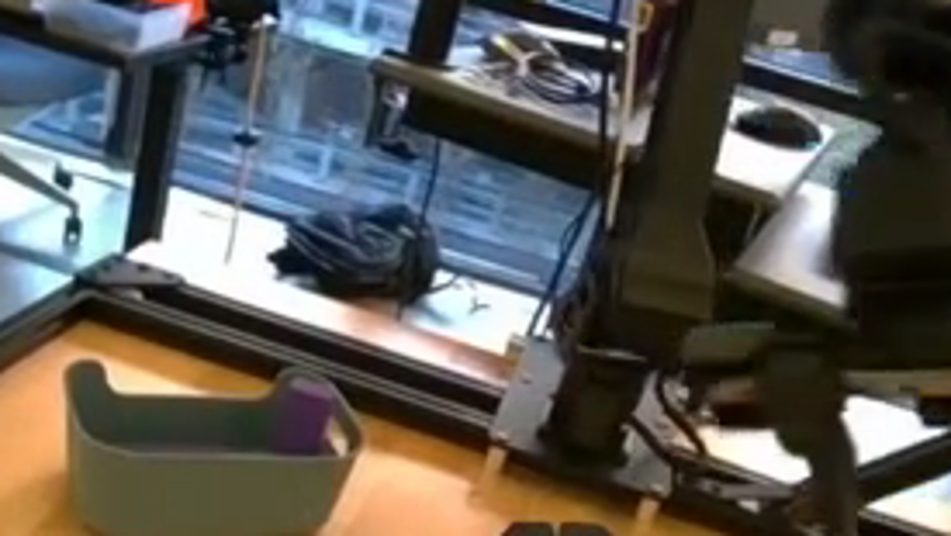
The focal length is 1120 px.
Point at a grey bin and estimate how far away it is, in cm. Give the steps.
Position in the image: (178, 472)
Edge pixels: (70, 449), (361, 449)
Span in the image = 361 − 70 = 291 px
True span ≈ 15.2 cm
Depth = focal length × true span ÷ span in the image = 1120 × 15.2 ÷ 291 = 58.5 cm
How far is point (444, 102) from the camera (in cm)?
119.6
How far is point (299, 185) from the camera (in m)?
3.587
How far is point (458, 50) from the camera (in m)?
1.294
